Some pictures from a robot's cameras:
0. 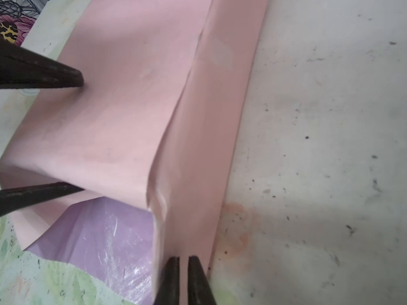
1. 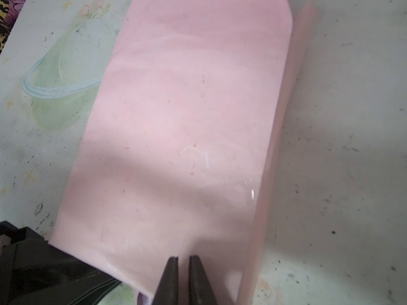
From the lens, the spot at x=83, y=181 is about thirteen centimetres away.
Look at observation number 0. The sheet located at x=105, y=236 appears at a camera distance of sixteen centimetres.
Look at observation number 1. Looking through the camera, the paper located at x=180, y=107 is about twelve centimetres away.
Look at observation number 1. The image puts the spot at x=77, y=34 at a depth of thirty-three centimetres.
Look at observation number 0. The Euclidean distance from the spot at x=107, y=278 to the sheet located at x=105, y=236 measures three centimetres.
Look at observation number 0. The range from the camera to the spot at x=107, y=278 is fifteen centimetres.
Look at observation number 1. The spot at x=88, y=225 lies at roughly twelve centimetres from the camera.
